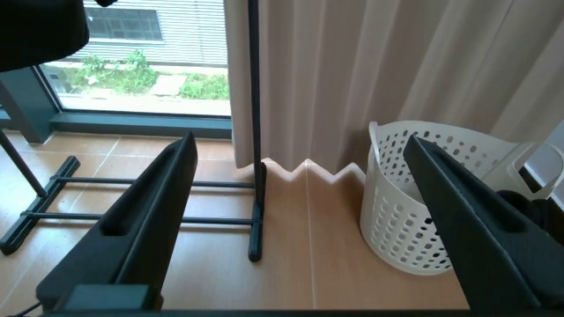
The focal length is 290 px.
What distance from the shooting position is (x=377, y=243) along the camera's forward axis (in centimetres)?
85.8

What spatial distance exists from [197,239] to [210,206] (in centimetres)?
13.9

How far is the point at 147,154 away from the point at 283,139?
23.96 inches

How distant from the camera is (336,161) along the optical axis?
1094 millimetres

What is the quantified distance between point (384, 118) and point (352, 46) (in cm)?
28.8

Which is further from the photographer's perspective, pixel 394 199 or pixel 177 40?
pixel 177 40

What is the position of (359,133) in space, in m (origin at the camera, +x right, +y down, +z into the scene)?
(0.295, -0.097, 1.082)

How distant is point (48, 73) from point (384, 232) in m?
1.47

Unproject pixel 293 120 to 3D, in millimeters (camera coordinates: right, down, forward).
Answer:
(37, -134, 983)

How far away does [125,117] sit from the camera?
51.02 inches

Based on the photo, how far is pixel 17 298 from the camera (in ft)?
2.40

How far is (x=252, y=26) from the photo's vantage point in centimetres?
62.9

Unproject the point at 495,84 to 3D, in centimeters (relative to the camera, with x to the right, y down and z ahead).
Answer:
(70.4, -24.8, 93.2)

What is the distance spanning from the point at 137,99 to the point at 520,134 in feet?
5.16

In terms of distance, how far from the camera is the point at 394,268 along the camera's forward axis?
881mm

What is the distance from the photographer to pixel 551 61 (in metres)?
0.87

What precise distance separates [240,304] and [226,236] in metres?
0.23

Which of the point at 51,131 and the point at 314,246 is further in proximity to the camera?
the point at 51,131

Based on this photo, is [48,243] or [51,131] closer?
[48,243]

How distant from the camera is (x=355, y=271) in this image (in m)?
0.86

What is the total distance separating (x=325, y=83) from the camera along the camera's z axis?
0.96m
